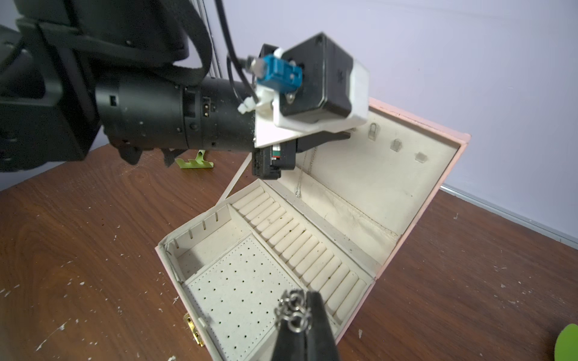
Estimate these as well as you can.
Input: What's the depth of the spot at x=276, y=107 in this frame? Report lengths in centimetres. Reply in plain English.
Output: Looks like 11.9 cm.
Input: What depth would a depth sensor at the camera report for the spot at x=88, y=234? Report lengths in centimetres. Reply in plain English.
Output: It's 37.3 cm away.
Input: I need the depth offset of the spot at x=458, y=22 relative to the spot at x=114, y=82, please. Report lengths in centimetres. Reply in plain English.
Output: Roughly 18.9 cm farther from the camera.
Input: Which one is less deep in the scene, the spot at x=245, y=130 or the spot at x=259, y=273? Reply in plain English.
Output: the spot at x=245, y=130
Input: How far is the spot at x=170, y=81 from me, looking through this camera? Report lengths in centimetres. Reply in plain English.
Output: I'd estimate 15.2 cm.
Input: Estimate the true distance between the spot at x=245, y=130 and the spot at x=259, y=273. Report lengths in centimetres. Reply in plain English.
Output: About 17.5 cm apart.
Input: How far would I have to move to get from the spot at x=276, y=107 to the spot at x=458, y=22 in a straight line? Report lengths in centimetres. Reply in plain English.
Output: My estimate is 39.9 cm.
